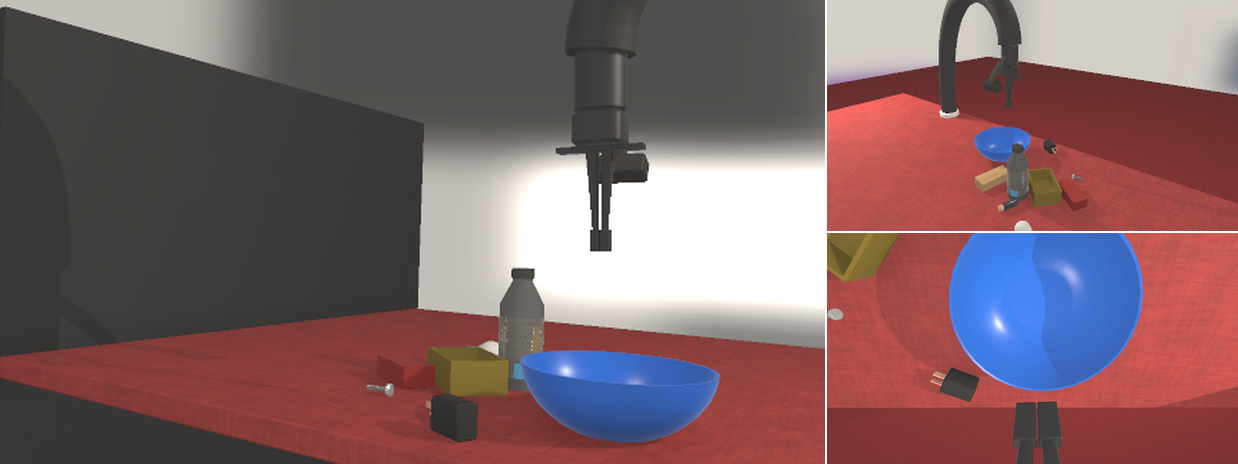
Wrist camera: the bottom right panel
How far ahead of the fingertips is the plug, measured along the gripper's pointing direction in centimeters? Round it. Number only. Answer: 14
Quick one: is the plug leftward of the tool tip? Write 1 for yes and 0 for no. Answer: 1
